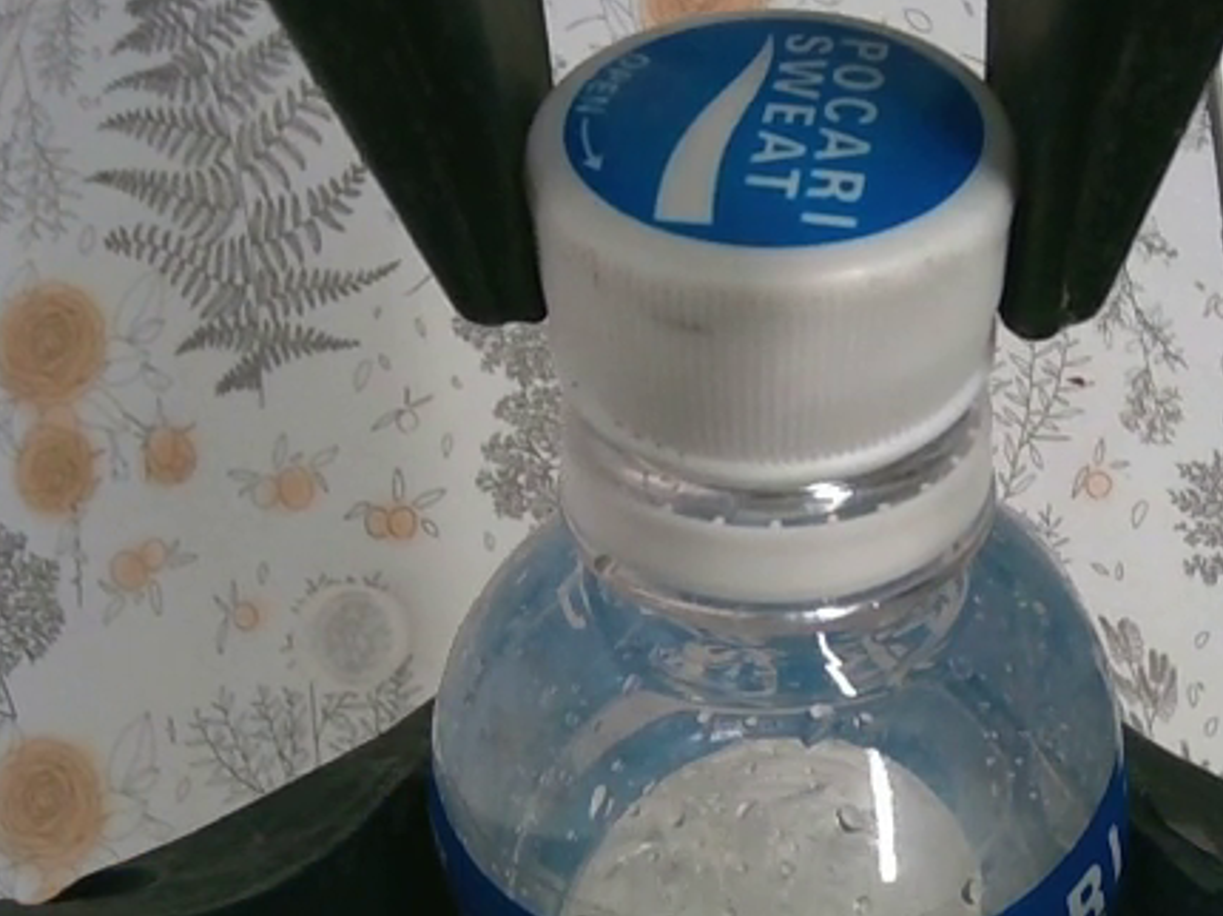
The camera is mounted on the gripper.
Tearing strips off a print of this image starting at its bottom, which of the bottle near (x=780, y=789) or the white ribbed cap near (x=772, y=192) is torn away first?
The bottle
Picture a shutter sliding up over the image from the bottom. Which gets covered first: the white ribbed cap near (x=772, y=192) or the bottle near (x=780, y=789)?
The bottle
